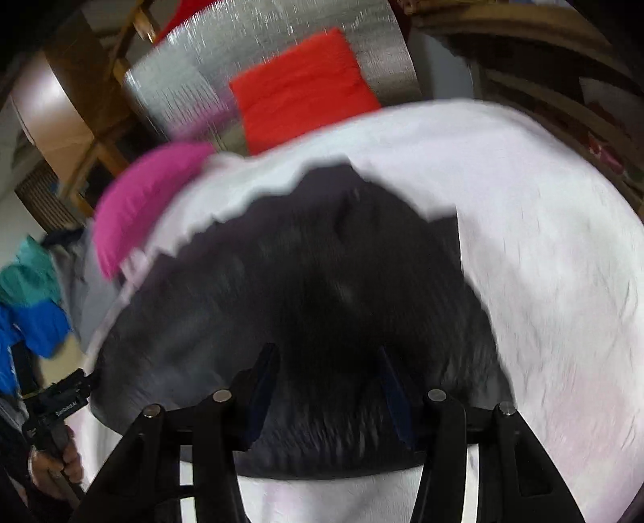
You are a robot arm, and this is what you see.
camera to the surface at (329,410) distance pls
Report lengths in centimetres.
11.6cm

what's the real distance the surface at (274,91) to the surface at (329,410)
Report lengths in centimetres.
78.6cm

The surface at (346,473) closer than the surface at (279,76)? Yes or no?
yes

